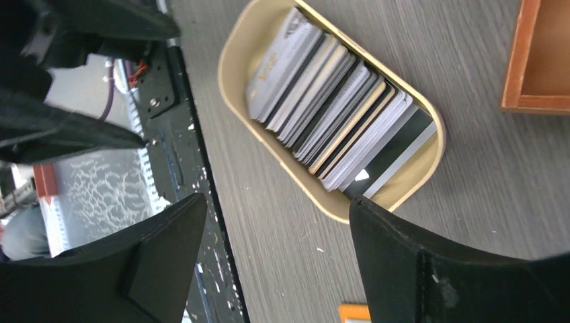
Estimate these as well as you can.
Q: Tell me the distance from the viewpoint to the spot at (x=478, y=232).
Options: 12.8cm | 19.8cm | 8.3cm | 5.3cm
A: 19.8cm
Q: What's the camera's distance to the spot at (x=109, y=155)?
Options: 88.1cm | 46.3cm
A: 46.3cm
Q: Say the depth of the spot at (x=358, y=60).
Options: 76.1cm | 20.2cm | 39.2cm | 10.4cm
A: 20.2cm
